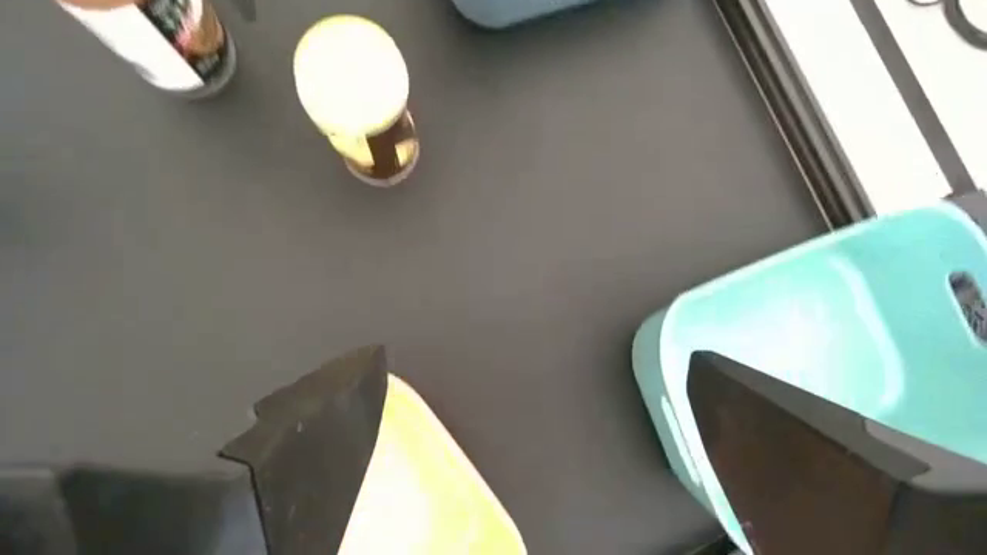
Query: teleop check: sideways distance from claw to the teal bin at (841, 316), in centimeters?
Result: 22.9 right
Query: Measured only along the gripper's pointing direction, how far away from the fingertips is the yellow lid at (350, 70), in centimeters?
Result: 14.9
Query: Relative to my gripper, is the yellow lid at (350, 70) on the left or the right?
Result: left
Query: How much should the hand move up or down, in its own frame, to line up with the yellow lid at (350, 70), in centimeters?
Result: 6.6 up
Query: How far past the fingertips, in the pointing direction, is the teal bin at (841, 316), in centimeters?
Result: 21.8
